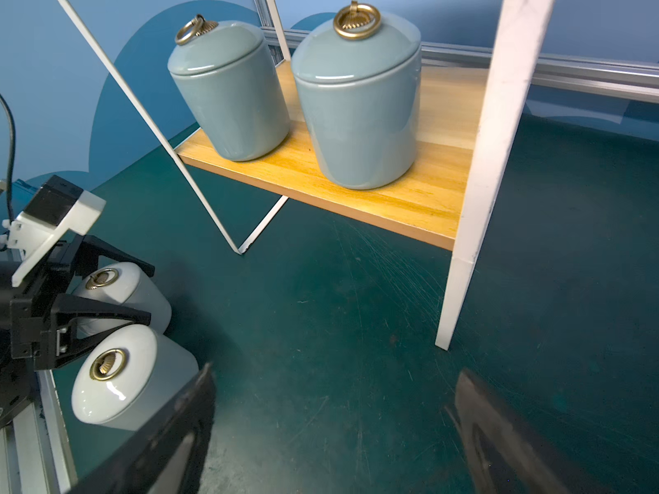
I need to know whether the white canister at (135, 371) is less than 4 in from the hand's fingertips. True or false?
false
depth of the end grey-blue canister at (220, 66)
7.7 in
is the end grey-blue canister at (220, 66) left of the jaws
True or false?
true
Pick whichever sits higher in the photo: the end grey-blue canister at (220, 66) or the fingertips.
the end grey-blue canister at (220, 66)
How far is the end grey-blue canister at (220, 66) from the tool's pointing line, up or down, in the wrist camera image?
up: 3.9 in
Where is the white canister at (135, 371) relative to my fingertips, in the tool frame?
left: 6.6 in; down: 4.7 in; forward: 3.9 in
